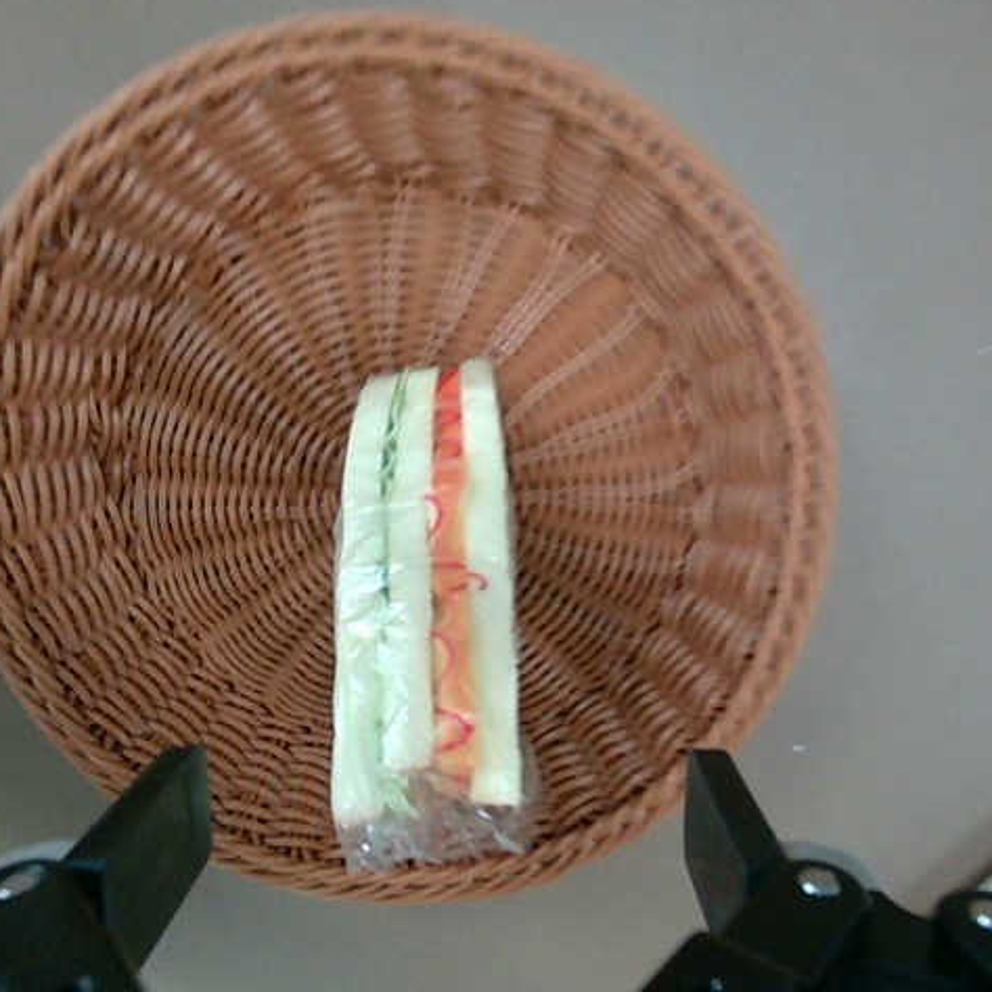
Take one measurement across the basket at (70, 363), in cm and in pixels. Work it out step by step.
Real size ≈ 28.9 cm
Opposite edges: (0, 217), (775, 692)
Size in the image = √((775 − 0)² + (692 − 217)²) = 909 px
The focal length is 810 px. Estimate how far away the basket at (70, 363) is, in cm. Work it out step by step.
Depth = focal length × real size ÷ size in the image = 810 × 28.9 ÷ 909 = 25.8 cm
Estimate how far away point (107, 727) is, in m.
0.287
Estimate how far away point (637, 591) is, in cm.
30.8
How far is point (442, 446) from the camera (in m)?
0.250
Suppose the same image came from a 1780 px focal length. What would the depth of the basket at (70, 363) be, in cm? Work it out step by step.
Depth = focal length × real size ÷ size in the image = 1780 × 28.9 ÷ 909 = 56.6 cm
